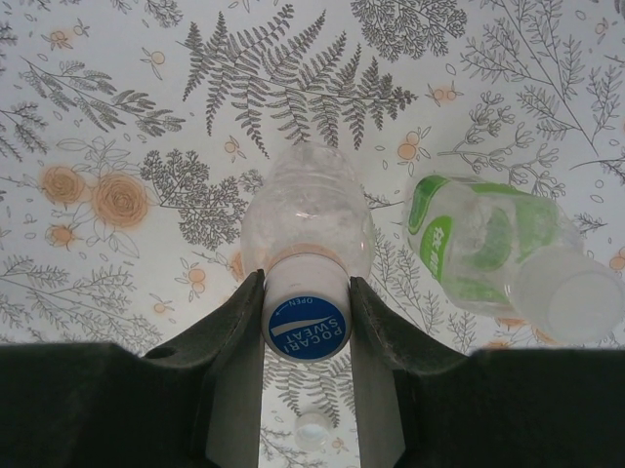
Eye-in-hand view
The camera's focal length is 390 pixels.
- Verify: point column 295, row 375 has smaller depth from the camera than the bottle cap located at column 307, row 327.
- no
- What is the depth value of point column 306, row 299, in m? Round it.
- 0.12 metres
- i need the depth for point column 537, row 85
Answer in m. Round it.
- 0.26 metres
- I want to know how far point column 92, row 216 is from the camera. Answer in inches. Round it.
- 11 inches
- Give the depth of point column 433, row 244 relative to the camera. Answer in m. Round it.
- 0.21 metres
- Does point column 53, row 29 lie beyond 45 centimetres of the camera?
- no
